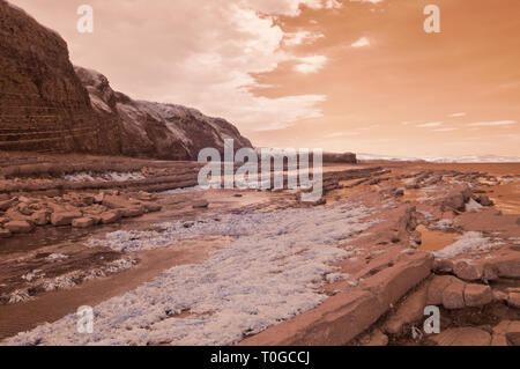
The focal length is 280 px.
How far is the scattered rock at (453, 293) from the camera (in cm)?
280.3
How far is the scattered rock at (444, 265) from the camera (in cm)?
347.9
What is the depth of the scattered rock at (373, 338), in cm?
242.9
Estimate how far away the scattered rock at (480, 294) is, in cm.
274.2
